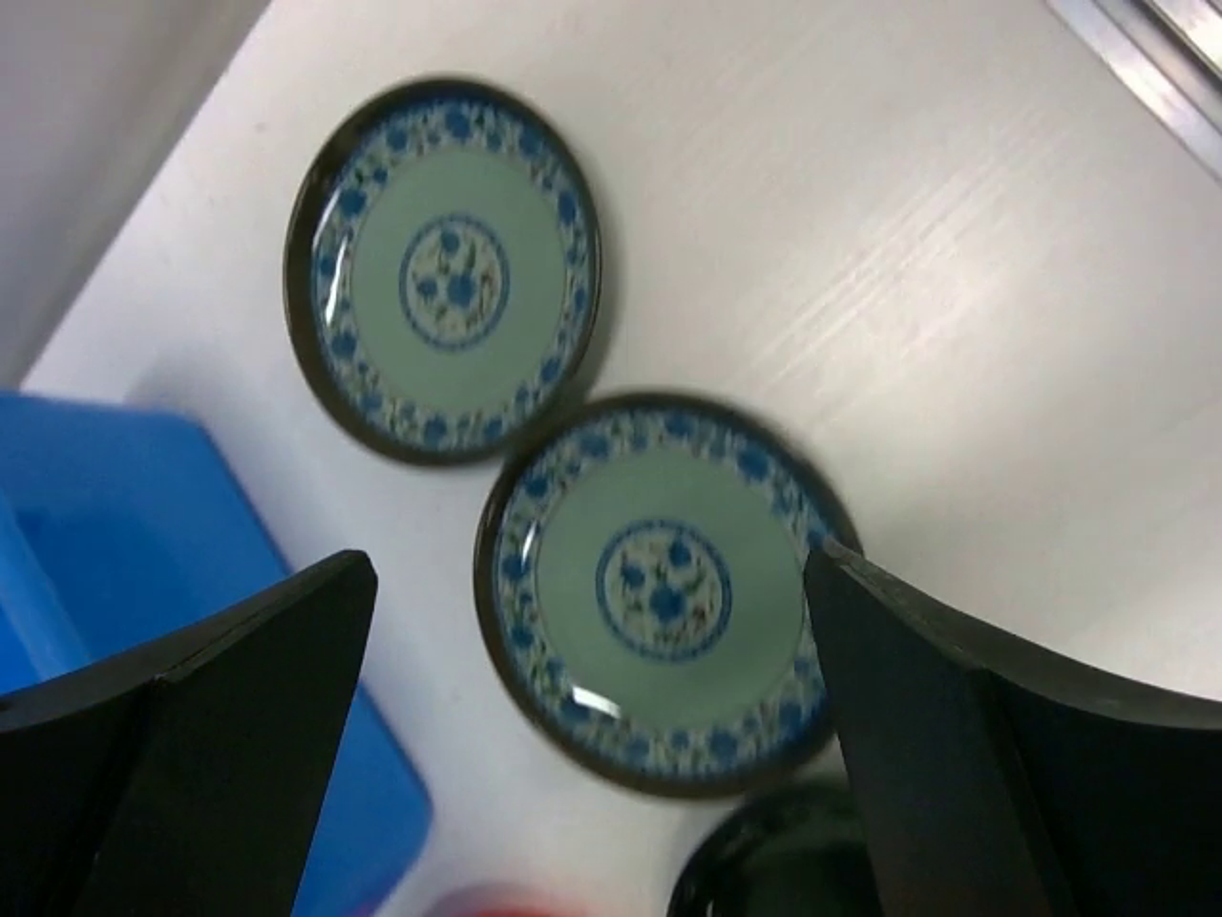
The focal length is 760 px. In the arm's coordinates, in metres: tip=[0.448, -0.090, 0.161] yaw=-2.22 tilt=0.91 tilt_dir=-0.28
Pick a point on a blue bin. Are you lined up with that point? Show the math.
Blue bin: pixel (134, 535)
Spot straight below the gripper: (752, 502)
Error right in the image ~ -0.227 m
Error up in the image ~ -0.014 m
Image right, in the arm's axes = (cos(yaw), sin(yaw)) = (cos(-2.22), sin(-2.22)) = (-0.605, -0.797)
Image up, in the arm's axes = (-sin(yaw), cos(yaw)) = (0.797, -0.605)
Move = error right * image right + error up * image up = -0.227 * (-0.605, -0.797) + (-0.014) * (0.797, -0.605) = (0.126, 0.189) m
Target = tip + move = (0.448, -0.090) + (0.126, 0.189) = (0.574, 0.099) m
Distance to move = sqrt(0.126**2 + 0.189**2) = 0.227 m
Lined up (within 0.02 m)? 0.227 >= 0.02, so no
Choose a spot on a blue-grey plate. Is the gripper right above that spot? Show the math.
Blue-grey plate: pixel (646, 539)
Spot straight below the gripper: (752, 502)
Error right in the image ~ -0.040 m
Error up in the image ~ -0.015 m
Image right, in the arm's axes = (cos(yaw), sin(yaw)) = (cos(-2.22), sin(-2.22)) = (-0.605, -0.797)
Image up, in the arm's axes = (-sin(yaw), cos(yaw)) = (0.797, -0.605)
Move = error right * image right + error up * image up = -0.040 * (-0.605, -0.797) + (-0.015) * (0.797, -0.605) = (0.012, 0.041) m
Target = tip + move = (0.448, -0.090) + (0.012, 0.041) = (0.460, -0.049) m
Distance to move = sqrt(0.012**2 + 0.041**2) = 0.043 m
Lined up (within 0.02 m)? 0.043 >= 0.02, so no
